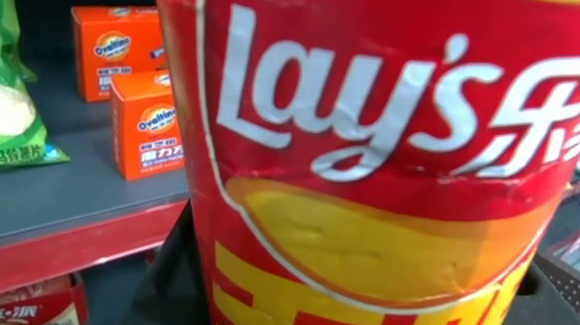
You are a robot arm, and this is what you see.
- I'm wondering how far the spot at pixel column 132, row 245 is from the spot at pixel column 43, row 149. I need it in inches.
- Approx. 4.8 inches
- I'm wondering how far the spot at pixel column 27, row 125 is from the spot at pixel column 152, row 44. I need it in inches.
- Approx. 6.7 inches
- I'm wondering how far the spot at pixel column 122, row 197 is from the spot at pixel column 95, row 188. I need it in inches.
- Approx. 1.1 inches
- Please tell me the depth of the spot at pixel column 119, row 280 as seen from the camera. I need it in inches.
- Approx. 31.0 inches
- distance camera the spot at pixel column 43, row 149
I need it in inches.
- Approx. 16.3 inches
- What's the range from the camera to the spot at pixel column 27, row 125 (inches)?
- Approx. 15.8 inches
